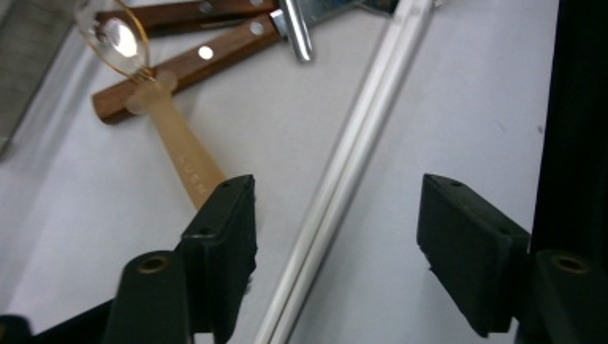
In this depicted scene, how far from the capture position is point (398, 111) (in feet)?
0.533

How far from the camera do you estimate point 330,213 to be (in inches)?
6.02

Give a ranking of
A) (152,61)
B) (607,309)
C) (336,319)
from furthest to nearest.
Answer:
(152,61)
(336,319)
(607,309)

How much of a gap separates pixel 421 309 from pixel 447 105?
0.093 meters

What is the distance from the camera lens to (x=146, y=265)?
0.066 meters

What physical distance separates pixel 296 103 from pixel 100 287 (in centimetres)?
12.3

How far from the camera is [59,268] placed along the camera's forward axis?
158 mm

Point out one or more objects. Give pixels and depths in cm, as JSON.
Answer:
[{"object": "white chopsticks", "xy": [347, 168], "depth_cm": 15.8}]

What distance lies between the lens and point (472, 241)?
0.077 meters

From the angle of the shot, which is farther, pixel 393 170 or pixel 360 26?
pixel 360 26

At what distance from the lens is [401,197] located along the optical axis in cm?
15.2

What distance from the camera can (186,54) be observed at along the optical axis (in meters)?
0.170

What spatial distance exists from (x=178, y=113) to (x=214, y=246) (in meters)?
0.107

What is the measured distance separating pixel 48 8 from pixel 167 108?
0.087 metres

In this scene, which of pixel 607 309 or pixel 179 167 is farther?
pixel 179 167

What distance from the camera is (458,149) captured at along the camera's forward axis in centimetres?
15.5

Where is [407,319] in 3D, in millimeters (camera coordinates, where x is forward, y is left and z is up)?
(138, -42, -60)

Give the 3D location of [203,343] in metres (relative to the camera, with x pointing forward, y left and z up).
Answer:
(0.140, 0.041, -0.070)
